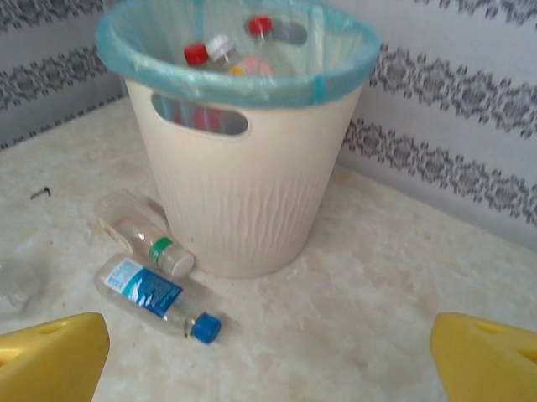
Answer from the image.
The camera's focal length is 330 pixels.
Operator: Could a hand that only just wraps around the bottle near (x=148, y=295) manage to wrap around the blue cap near (x=207, y=326)?
Robot: yes
Operator: A slot cut to match the width of the blue cap near (x=207, y=326) is used for the bottle near (x=148, y=295). Is the slot too narrow or too wide for it?
Robot: too narrow
